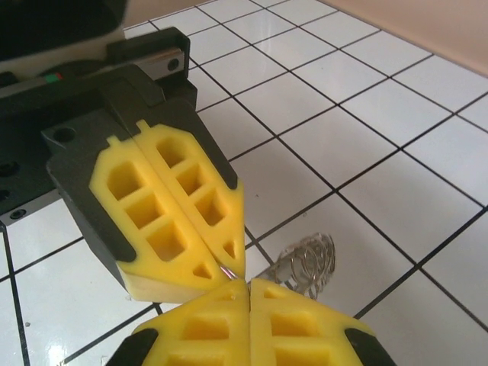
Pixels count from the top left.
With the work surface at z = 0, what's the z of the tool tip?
The tips are 15.7 cm up.
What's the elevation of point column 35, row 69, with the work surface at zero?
It's 19.6 cm up.
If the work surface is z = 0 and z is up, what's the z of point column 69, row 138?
It's 18.7 cm up.
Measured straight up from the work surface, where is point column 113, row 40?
It's 19.6 cm up.
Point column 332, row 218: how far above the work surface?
It's 0.0 cm up.
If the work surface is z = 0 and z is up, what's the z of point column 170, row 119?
It's 18.2 cm up.
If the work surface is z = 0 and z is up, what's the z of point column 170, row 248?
It's 15.8 cm up.
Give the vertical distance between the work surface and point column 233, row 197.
It's 16.4 cm up.
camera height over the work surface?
It's 25.2 cm up.
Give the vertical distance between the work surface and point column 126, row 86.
Its height is 19.1 cm.
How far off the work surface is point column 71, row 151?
Its height is 18.7 cm.
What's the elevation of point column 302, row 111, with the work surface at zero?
It's 0.0 cm up.
